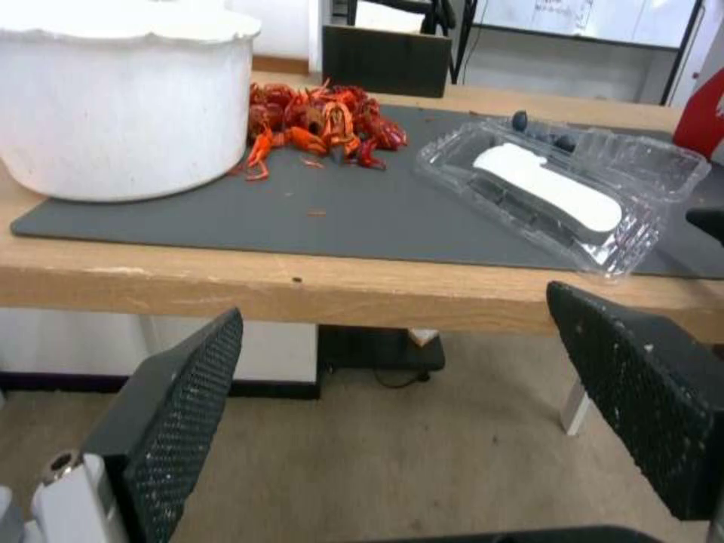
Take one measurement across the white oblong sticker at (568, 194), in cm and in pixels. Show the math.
Physical span ≈ 12.2 cm
Opposite edges: (486, 150), (619, 222)
Span in pixels = √((619 − 486)² + (222 − 150)²) = 151 px
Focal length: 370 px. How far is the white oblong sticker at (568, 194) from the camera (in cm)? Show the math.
Depth = focal length × physical span ÷ span in pixels = 370 × 12.2 ÷ 151 = 29.9 cm
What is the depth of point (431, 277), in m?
0.236
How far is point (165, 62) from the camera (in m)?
0.237
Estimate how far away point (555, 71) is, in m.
2.763
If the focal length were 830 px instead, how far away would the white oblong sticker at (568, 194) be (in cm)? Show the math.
Depth = focal length × physical span ÷ span in pixels = 830 × 12.2 ÷ 151 = 67.1 cm
